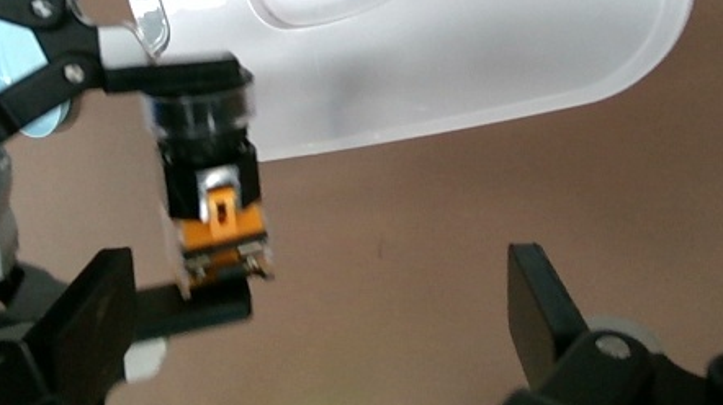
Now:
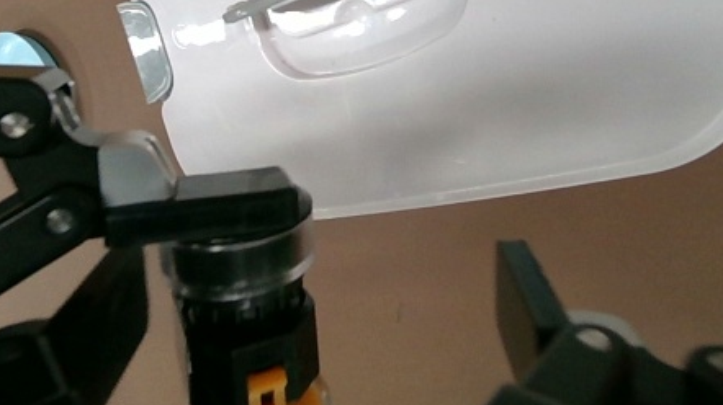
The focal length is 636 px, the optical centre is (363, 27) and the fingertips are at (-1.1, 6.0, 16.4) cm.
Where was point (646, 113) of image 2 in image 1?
[576, 53]
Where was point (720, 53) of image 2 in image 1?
[638, 0]
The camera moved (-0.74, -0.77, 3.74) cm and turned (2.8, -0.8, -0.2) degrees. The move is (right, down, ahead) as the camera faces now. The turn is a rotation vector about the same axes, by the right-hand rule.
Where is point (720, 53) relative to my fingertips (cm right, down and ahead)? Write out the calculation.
In image 1: (638, 0)
Lens distortion: small
Corrected for the turn = (638, 0) rotated by (-2.8, 0.8, 0.2) degrees = (648, 32)
Disparity in x = 648 - 720 = -72 px
Pixels from centre = 648 - 363 = 285 px
Depth = (focal length × move right - pixels from centre × move ahead) / disparity = (636 × (-0.74) - 285 × 3.74) / (-72) = (-470.64 - 1065.9) / (-72) = -1536.54 / (-72) = 21.3 cm
Right of the camera = (x - centre x) × depth / focal length = (720 - 363) × 21.3 / 636 = 12.0 cm
Down from the camera = (y - centre y) × depth / focal length = (53 - 27) × 21.3 / 636 = 0.9 cm
Offset = (right, down, depth) - fingertips = (12.0, 0.9, 21.3) - (-1.1, 6.0, 16.4) = (13.1, -5.1, 4.9) cm
Would the fingertips close on that exact spot? no
